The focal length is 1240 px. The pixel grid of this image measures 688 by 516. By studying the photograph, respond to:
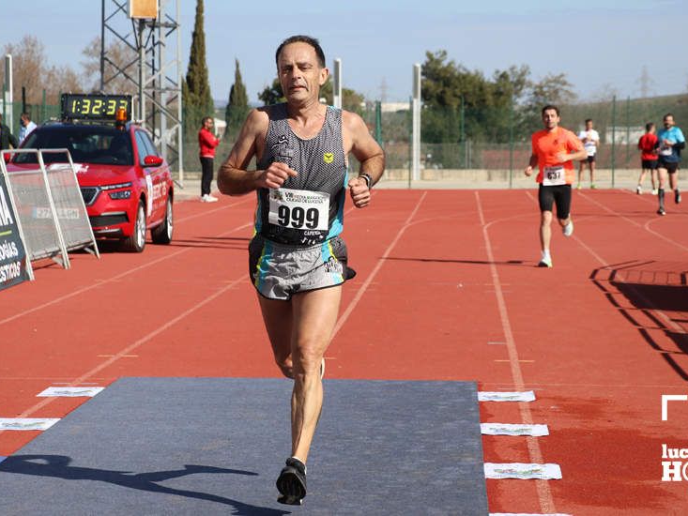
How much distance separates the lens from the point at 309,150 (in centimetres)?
574

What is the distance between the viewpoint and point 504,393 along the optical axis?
8214 mm

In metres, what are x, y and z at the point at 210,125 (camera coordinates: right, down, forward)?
(-3.40, -3.38, 31.50)

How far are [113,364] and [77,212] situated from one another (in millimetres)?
7951

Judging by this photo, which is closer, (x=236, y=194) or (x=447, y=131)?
(x=236, y=194)

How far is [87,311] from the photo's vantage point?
12253 millimetres

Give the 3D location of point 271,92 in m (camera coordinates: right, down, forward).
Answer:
(-4.18, -9.58, 71.46)

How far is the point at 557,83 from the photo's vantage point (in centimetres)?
6726

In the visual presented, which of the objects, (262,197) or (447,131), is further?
(447,131)

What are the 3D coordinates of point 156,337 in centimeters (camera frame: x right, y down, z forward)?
(-162, 68, 1066)

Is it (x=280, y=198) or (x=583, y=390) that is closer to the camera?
(x=280, y=198)

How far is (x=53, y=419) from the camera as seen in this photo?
7.49 metres

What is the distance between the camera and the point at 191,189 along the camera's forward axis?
37989 mm

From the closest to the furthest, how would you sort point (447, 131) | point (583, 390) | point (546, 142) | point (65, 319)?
point (583, 390)
point (65, 319)
point (546, 142)
point (447, 131)

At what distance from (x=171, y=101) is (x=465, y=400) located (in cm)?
2828

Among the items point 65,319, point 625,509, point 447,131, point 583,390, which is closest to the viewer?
point 625,509

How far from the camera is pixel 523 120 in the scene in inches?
1980

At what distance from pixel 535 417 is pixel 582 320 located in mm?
4304

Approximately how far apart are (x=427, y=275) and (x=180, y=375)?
6809 mm

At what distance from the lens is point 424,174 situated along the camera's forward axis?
45.3m

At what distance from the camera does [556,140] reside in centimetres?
1573

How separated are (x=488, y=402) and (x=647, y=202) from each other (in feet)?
82.1

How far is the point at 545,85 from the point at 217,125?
18094 mm
